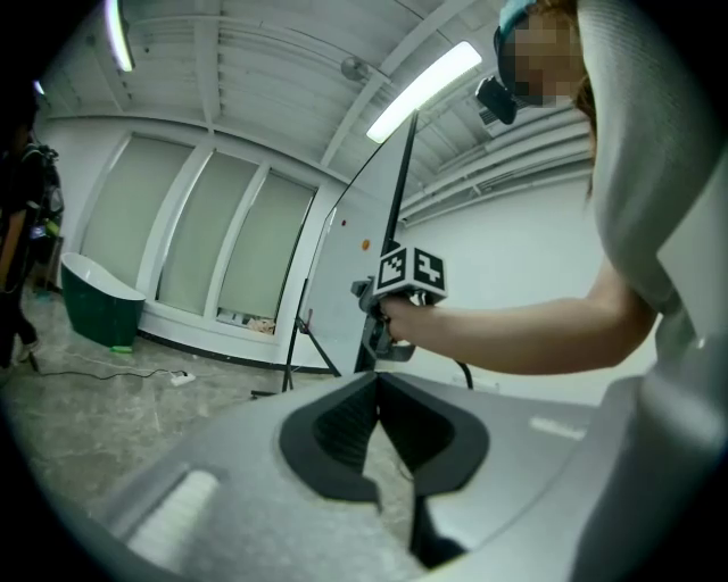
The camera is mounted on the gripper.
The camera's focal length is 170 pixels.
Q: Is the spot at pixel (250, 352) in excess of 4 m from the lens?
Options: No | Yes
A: No
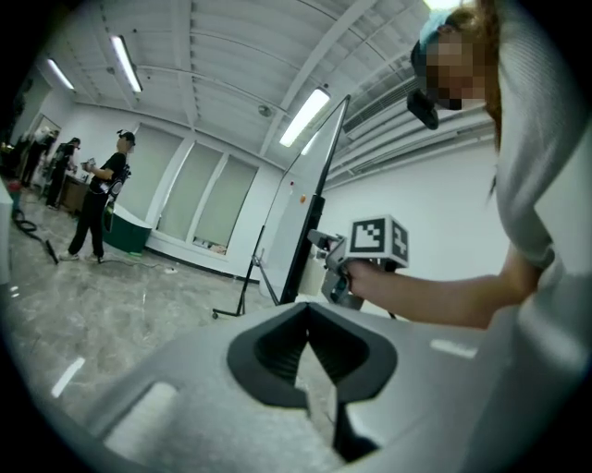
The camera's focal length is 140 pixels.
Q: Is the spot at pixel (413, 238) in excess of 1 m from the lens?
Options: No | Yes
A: Yes
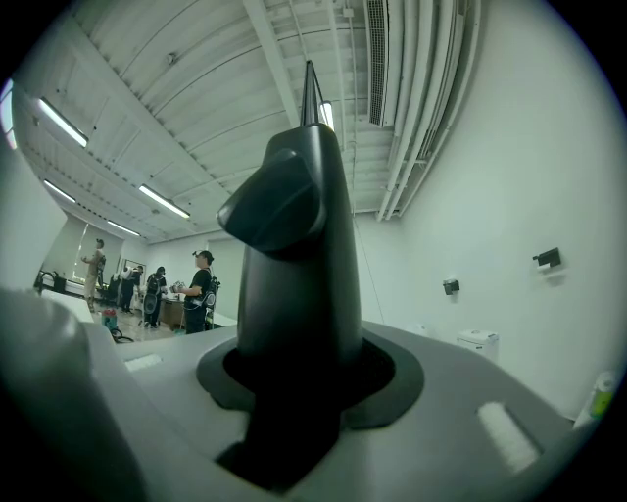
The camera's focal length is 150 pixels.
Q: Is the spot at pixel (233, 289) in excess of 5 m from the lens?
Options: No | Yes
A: No
